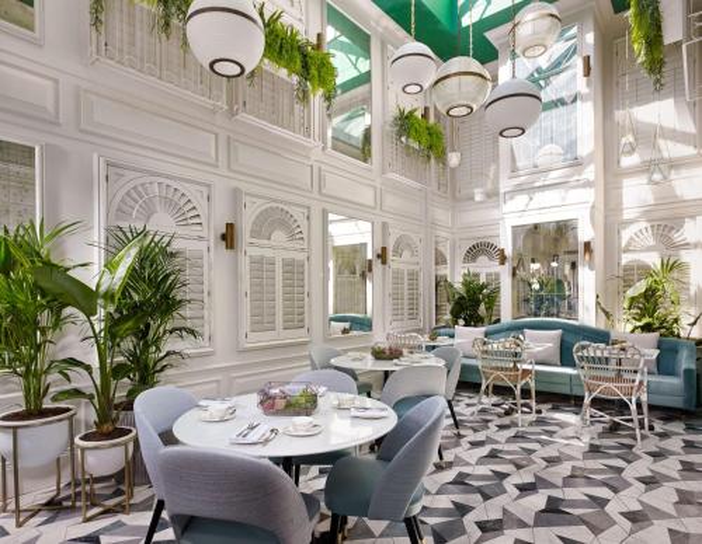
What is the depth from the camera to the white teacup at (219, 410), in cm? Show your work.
Edges: (207, 411), (232, 411)
True size parallel to the image plane ≈ 13.3 cm
Apparent size = 232 - 207 = 25 px
Focal length ≈ 430 px
Distance from the camera = focal length * true size / apparent size = 430 * 13.3 / 25 = 228.8 cm
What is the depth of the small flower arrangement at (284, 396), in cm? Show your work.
Edges: (258, 398), (318, 398)
True size parallel to the image plane ≈ 32.6 cm
Apparent size = 318 - 258 = 60 px
Distance from the camera = focal length * true size / apparent size = 430 * 32.6 / 60 = 233.6 cm
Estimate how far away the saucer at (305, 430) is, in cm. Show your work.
Edges: (282, 431), (322, 430)
True size parallel to the image plane ≈ 18.9 cm
Apparent size = sqrt((322 - 282)^2 + (431 - 430)^2) = 40 px
Distance from the camera = focal length * true size / apparent size = 430 * 18.9 / 40 = 203.2 cm
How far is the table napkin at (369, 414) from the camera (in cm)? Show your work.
Edges: (350, 413), (388, 413)
True size parallel to the image plane ≈ 20.5 cm
Apparent size = 388 - 350 = 38 px
Distance from the camera = focal length * true size / apparent size = 430 * 20.5 / 38 = 232.0 cm
